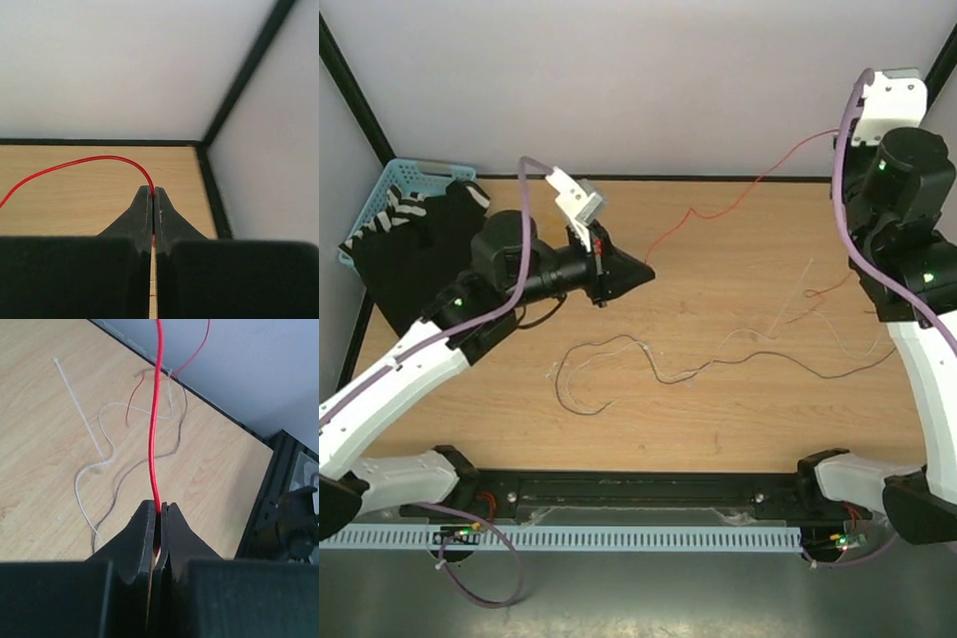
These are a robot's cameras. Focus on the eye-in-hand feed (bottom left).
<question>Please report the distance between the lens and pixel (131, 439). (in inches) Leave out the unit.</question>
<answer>24.2</answer>
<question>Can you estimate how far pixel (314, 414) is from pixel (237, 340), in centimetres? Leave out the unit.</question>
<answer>23.1</answer>
